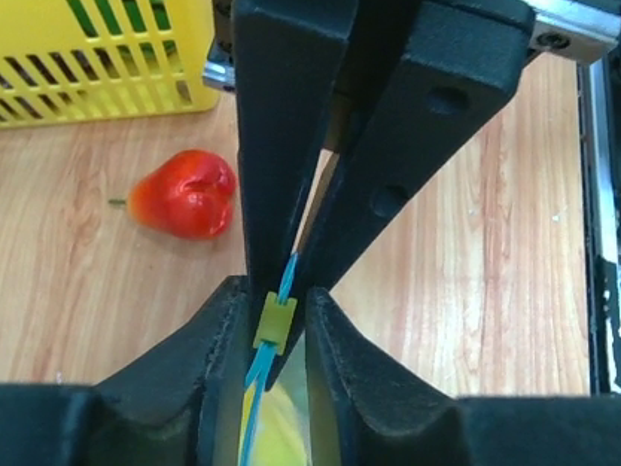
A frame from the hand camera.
If I poke the red fruit at <183, 200> on its left side, will it slide toward the centre of the photo? yes
Where would you grab the red fruit at <183, 200>, its right or left side, to pull it in toward the middle of the image? right
